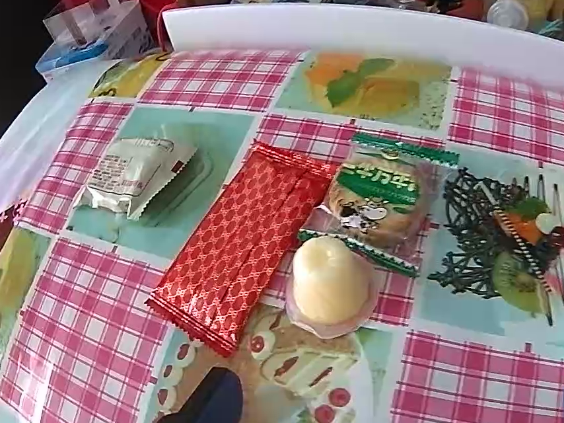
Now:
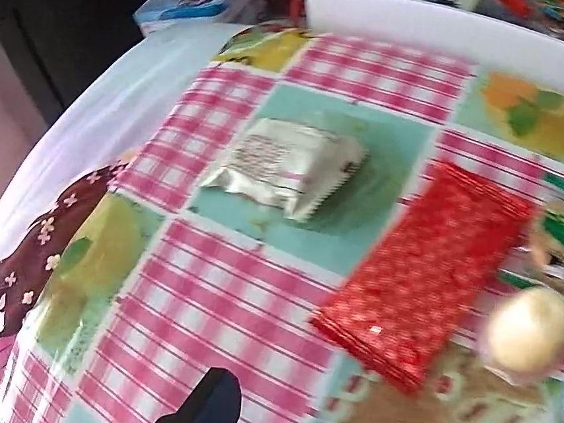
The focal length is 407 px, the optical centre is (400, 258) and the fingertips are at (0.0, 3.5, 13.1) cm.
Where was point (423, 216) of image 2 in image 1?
[233, 195]
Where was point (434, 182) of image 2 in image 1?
[245, 163]
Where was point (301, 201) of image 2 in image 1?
[136, 203]
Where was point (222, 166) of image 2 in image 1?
[85, 187]
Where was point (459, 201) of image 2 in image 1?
[264, 176]
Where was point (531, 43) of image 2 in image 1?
[357, 17]
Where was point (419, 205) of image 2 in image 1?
[231, 186]
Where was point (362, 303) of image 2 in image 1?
[183, 280]
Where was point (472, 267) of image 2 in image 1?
[275, 232]
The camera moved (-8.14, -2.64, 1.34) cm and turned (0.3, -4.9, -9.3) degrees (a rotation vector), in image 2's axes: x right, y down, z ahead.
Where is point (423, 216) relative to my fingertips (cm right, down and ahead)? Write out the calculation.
In image 1: (233, 195)
Lens distortion: too large to triangulate
Depth ≈ 21.0 cm
Right of the camera = (x − centre x) × depth ÷ focal length = (423 − 400) × 21.0 ÷ 407 = 1.2 cm
Down from the camera = (y − centre y) × depth ÷ focal length = (216 − 258) × 21.0 ÷ 407 = -2.2 cm
Offset = (right, down, depth) − fingertips = (1.2, -2.2, 21.0) − (0.0, 3.5, 13.1) = (1.2, -5.7, 7.9) cm
Between the fingers? no
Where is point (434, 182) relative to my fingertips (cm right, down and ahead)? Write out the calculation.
In image 1: (245, 163)
Lens distortion: too large to triangulate
Depth ≈ 22.0 cm
Right of the camera = (x − centre x) × depth ÷ focal length = (434 − 400) × 22.0 ÷ 407 = 1.8 cm
Down from the camera = (y − centre y) × depth ÷ focal length = (182 − 258) × 22.0 ÷ 407 = -4.1 cm
Offset = (right, down, depth) − fingertips = (1.8, -4.1, 22.0) − (0.0, 3.5, 13.1) = (1.8, -7.6, 8.9) cm
Between the fingers? no
